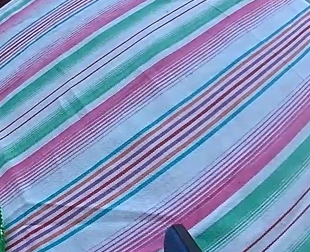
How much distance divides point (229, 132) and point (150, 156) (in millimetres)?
58

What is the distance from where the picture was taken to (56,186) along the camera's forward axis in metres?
0.179

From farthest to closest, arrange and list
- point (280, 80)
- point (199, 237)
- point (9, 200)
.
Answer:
point (280, 80) → point (9, 200) → point (199, 237)

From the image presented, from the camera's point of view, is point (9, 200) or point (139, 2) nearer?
point (9, 200)

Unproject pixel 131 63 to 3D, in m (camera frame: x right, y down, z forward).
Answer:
(-0.018, -0.052, 0.223)

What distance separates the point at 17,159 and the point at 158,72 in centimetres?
13.1

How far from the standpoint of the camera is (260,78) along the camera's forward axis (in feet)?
0.662

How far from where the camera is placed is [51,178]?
0.183m

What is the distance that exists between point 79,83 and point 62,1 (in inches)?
5.07

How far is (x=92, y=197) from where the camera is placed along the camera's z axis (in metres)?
0.173

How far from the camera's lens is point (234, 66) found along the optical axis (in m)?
0.208

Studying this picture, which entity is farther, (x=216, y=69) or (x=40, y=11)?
(x=40, y=11)

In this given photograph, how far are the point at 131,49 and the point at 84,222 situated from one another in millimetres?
146

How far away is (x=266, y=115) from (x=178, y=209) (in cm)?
9.2

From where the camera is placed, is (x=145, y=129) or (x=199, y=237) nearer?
(x=199, y=237)

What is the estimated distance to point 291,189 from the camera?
0.528 ft

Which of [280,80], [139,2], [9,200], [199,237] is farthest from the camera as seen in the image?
[139,2]

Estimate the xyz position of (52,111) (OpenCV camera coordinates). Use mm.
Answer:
(-82, -13, 210)

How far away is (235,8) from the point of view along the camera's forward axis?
0.239 meters

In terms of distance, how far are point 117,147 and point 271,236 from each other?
0.394 feet

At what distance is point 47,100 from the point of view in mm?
216

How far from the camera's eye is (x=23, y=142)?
200 millimetres

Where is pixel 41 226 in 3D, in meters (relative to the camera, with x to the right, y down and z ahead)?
(-0.076, 0.070, 0.166)
